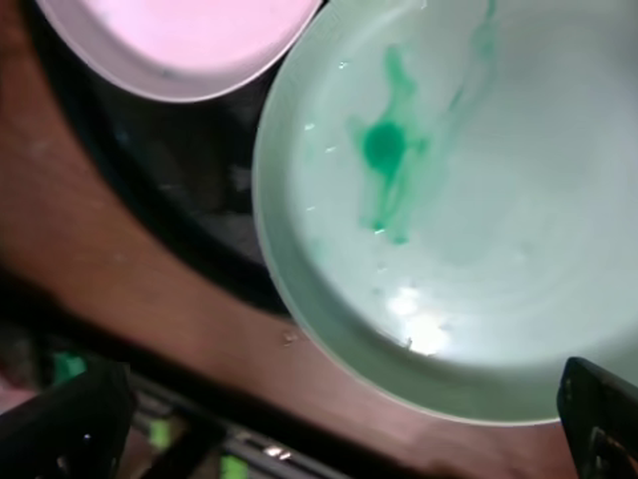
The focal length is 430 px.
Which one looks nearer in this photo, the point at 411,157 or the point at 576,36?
the point at 576,36

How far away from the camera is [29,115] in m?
0.29

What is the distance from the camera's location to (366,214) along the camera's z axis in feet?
0.65

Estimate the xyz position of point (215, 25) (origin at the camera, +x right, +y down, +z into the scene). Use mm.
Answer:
(-49, -102, 208)

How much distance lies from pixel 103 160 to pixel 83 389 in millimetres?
204

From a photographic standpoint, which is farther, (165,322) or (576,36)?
(165,322)

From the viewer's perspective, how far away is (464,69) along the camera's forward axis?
0.541ft

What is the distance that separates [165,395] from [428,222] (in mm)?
229

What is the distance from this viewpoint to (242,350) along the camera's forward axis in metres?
0.28

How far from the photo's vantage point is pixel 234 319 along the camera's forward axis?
0.914ft

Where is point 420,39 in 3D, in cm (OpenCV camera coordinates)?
(4.0, -7.9, 16.8)

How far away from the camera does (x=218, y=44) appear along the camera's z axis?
21.0cm

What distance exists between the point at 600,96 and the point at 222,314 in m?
0.23

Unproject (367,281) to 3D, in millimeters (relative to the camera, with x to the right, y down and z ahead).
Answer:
(23, 20, 207)

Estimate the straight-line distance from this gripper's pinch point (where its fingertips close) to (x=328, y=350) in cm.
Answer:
10.6

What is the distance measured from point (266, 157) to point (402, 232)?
7.1 cm

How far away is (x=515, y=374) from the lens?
18.4 cm

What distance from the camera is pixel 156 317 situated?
30.9cm

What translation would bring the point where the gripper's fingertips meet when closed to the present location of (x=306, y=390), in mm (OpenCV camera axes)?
(-12, 61, 179)

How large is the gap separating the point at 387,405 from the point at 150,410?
0.18 meters

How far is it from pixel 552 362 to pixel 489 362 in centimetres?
2.5

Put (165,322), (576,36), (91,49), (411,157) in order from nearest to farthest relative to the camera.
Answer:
(576,36), (411,157), (91,49), (165,322)

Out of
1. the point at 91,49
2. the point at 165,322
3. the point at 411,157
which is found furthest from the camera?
the point at 165,322

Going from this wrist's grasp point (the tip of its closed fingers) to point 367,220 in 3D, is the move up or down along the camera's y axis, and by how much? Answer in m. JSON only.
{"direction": "up", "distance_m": 0.043}

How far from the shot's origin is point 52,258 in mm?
336

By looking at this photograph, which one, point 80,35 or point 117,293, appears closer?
point 80,35

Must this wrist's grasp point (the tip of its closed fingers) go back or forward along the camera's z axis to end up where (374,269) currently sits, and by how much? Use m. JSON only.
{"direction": "forward", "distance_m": 0.109}
